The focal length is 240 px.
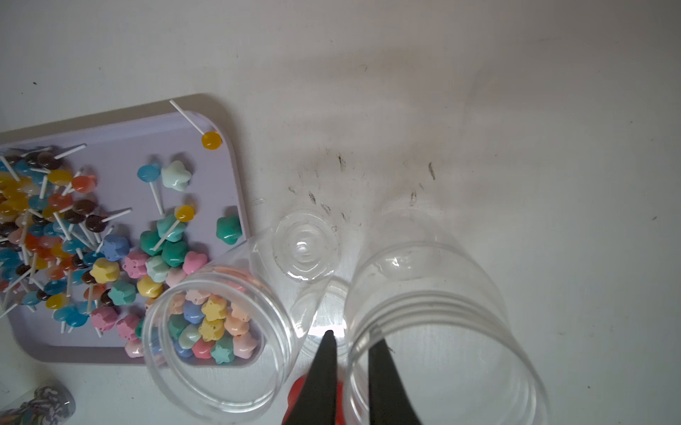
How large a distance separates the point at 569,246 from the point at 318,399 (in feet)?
0.697

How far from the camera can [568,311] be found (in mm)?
189

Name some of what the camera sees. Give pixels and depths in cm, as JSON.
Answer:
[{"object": "tray", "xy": [195, 159], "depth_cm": 21.0}]

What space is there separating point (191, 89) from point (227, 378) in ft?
0.874

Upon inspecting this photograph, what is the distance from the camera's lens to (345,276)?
0.211 meters

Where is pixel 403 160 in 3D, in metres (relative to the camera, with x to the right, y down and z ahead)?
(0.045, -0.034, 0.187)

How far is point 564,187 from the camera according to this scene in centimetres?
17.4

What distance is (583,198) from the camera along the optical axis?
0.173 m

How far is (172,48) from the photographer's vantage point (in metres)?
0.200

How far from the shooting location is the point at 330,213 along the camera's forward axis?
0.666 ft

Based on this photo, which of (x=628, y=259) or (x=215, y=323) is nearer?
(x=628, y=259)

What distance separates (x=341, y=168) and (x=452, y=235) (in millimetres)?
102

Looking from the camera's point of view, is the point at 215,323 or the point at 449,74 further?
the point at 215,323

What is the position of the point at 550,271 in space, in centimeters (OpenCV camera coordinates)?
(15.9, 4.6, 18.5)

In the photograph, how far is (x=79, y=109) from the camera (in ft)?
0.729

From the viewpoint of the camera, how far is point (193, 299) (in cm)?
22.2

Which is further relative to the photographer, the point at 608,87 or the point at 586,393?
the point at 586,393

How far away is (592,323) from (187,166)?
0.356m
